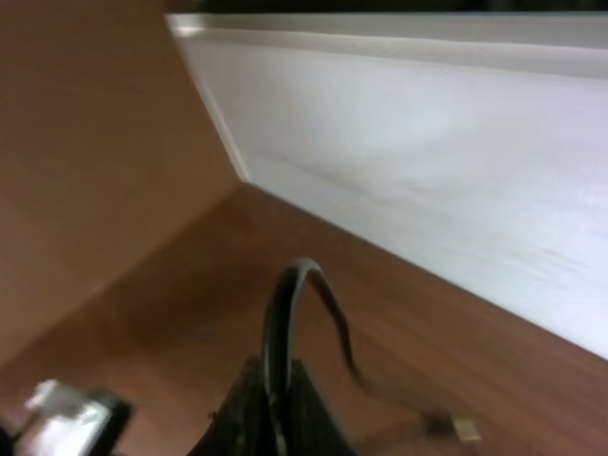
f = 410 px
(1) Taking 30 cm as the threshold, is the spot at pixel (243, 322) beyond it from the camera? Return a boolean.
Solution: true
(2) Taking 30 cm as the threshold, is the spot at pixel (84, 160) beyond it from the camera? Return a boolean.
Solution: true
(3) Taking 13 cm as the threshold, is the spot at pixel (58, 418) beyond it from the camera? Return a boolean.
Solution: true
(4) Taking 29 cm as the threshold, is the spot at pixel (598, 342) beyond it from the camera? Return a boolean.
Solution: true
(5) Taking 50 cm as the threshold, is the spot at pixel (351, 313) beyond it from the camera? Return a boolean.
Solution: true
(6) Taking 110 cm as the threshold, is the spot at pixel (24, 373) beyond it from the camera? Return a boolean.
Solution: false
